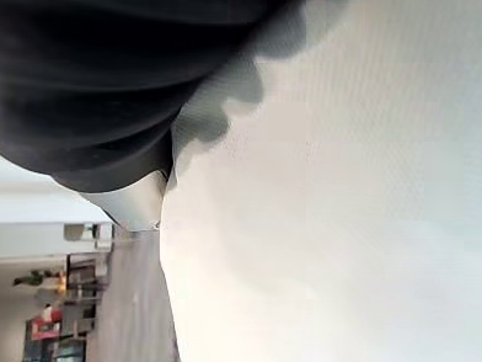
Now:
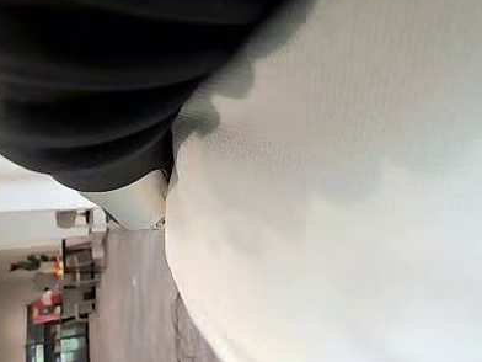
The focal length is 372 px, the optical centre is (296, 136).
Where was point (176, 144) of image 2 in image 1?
on the gripper
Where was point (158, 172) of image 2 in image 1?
on the gripper
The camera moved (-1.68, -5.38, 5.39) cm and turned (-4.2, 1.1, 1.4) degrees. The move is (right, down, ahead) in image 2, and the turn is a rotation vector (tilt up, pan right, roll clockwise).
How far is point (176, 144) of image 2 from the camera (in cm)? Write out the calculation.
Same point in image 1: it moves with the camera, so can't triangulate
Depth: about 9.5 cm
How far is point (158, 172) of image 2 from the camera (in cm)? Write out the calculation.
Same point in image 1: it moves with the camera, so can't triangulate
Depth: about 10.4 cm
